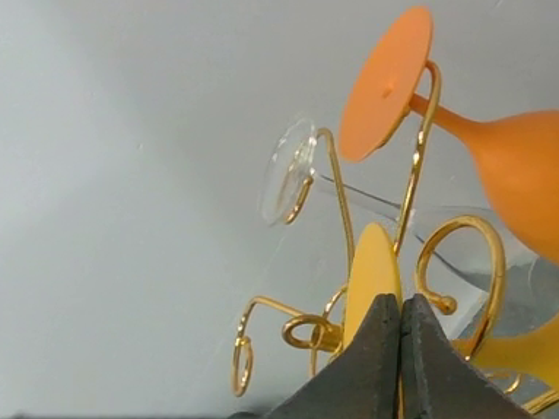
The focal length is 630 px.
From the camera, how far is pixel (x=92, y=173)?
60.1 centimeters
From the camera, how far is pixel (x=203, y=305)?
69.7 centimeters
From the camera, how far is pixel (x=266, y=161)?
60.4 centimeters
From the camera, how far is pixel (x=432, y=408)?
7.8 centimeters
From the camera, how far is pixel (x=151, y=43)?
53.9 centimeters
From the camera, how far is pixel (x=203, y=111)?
57.4 centimeters
